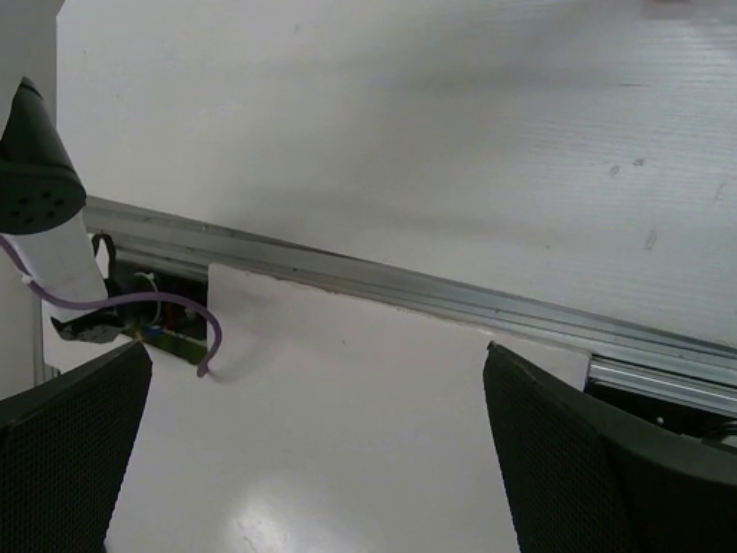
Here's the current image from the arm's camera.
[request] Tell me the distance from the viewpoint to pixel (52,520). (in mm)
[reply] Depth: 95 millimeters.
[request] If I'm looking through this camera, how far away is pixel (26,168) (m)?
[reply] Somewhere near 0.328 meters.
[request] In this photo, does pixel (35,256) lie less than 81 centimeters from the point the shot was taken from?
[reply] yes
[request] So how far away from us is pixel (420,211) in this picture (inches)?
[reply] Roughly 18.7 inches from the viewpoint.
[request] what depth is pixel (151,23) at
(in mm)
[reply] Looks like 646 millimeters.
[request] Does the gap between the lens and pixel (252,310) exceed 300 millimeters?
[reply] yes
